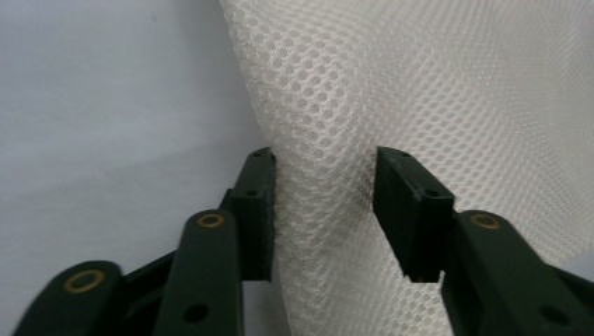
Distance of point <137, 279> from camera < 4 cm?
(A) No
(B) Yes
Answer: A
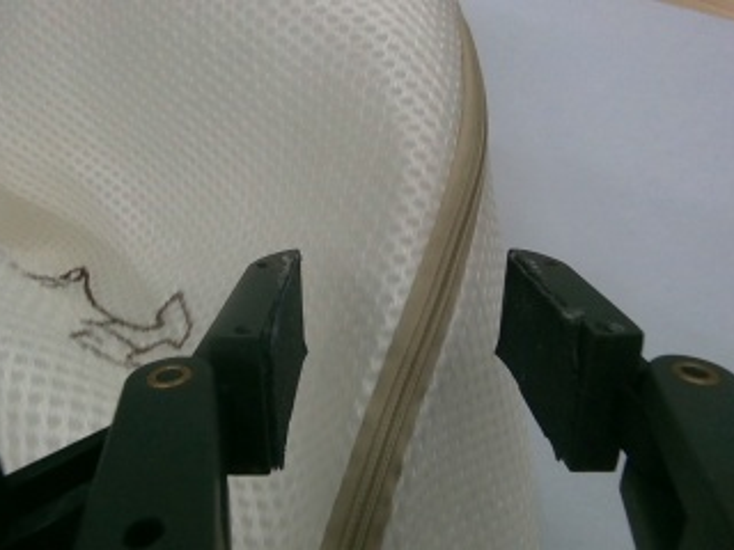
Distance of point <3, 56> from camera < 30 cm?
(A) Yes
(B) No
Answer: A
